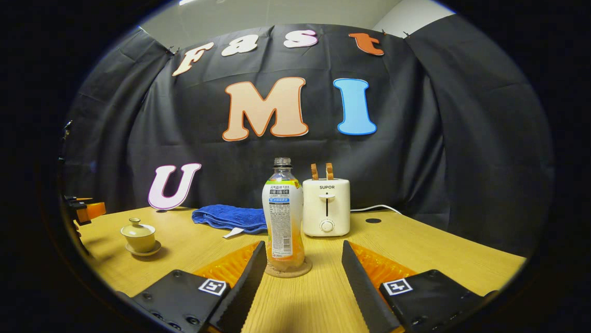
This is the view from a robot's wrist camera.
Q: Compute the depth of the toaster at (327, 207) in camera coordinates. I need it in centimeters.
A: 39.4 cm
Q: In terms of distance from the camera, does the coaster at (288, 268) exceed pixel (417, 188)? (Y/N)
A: N
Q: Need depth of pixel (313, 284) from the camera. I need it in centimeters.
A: 20.0 cm
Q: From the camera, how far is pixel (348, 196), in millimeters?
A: 400 mm
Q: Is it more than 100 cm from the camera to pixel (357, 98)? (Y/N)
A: N
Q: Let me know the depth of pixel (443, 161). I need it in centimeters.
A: 52.1 cm
